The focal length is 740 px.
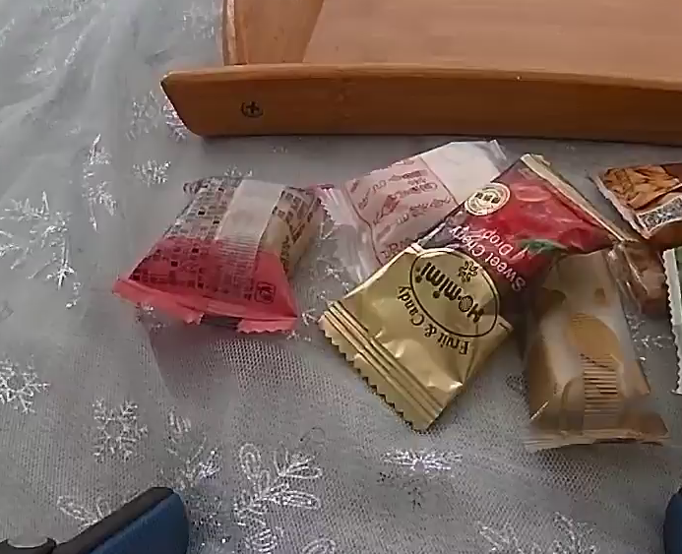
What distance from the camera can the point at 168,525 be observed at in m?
0.128

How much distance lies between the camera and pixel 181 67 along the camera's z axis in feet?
1.008

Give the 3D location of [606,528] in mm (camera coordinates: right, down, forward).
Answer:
(52, 50, 134)

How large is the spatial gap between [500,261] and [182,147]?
138mm

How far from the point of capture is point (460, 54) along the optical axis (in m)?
0.287

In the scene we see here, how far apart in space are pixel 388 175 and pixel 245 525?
0.348 feet

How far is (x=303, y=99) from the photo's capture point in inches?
9.73

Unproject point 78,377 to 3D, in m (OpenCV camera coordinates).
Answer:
(-0.066, 0.024, 0.174)

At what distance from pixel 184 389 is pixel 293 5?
0.664 feet

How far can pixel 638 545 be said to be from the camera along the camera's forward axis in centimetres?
13.0

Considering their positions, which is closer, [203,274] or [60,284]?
[203,274]

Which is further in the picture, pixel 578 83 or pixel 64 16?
pixel 64 16

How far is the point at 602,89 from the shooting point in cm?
23.1

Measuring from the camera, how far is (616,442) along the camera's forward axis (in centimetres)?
14.8

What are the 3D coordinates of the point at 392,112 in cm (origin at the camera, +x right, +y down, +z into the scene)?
(1.7, -5.6, 24.7)

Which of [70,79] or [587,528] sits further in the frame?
[70,79]

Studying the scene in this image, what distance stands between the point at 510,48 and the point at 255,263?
0.171 m

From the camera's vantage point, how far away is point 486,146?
8.37 inches

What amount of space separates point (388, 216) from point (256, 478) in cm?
8.1

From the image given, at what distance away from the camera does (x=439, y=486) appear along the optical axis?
0.145 m

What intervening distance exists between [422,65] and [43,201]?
13.4 cm

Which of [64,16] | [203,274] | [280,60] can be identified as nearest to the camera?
[203,274]

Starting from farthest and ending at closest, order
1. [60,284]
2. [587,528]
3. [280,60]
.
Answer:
[280,60], [60,284], [587,528]
